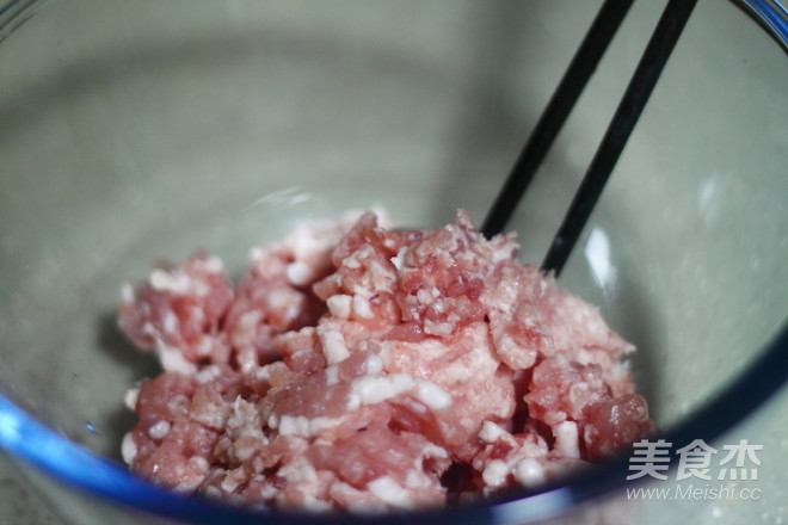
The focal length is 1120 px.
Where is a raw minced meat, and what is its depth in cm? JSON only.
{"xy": [374, 372], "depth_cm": 24.1}
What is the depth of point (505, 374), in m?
0.261
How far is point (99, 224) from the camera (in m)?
0.317
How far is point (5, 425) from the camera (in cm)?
20.4
